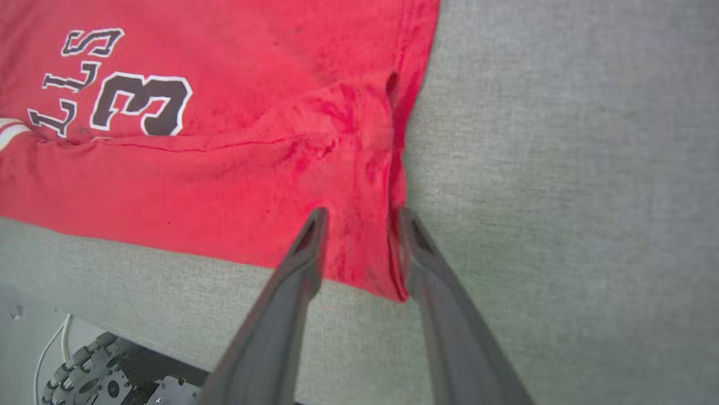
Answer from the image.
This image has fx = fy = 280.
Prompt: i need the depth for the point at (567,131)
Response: The camera is separated from the point at (567,131) by 11.9 cm.

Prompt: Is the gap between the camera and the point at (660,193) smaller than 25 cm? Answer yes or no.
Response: yes

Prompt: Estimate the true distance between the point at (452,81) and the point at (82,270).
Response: From the point at (452,81) to the point at (82,270) it is 26.6 cm.

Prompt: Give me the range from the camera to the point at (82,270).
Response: Measured from the camera, the point at (82,270) is 18.3 cm away.

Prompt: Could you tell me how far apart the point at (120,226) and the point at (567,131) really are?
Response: The 3D distance between the point at (120,226) and the point at (567,131) comes to 26.0 cm.

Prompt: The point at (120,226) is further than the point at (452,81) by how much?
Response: The depth offset of the point at (120,226) relative to the point at (452,81) is 4.2 cm.

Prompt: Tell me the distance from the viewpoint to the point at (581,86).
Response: The camera is separated from the point at (581,86) by 12.0 cm.

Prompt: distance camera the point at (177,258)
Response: From the viewpoint of this photo, the point at (177,258) is 16.2 cm away.

